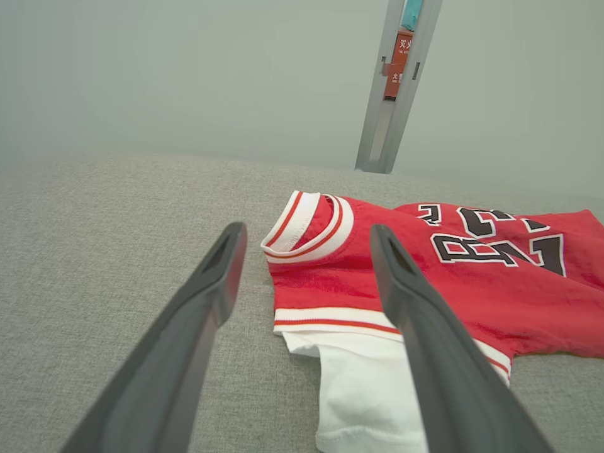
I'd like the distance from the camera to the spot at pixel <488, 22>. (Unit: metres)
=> 0.594 m
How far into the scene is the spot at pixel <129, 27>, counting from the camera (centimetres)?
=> 58.5 cm
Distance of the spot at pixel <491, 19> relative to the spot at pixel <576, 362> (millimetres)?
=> 660 mm
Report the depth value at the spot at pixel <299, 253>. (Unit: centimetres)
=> 22.8 cm
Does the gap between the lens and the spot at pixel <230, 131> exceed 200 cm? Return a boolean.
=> False
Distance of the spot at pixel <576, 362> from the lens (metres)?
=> 0.223 m
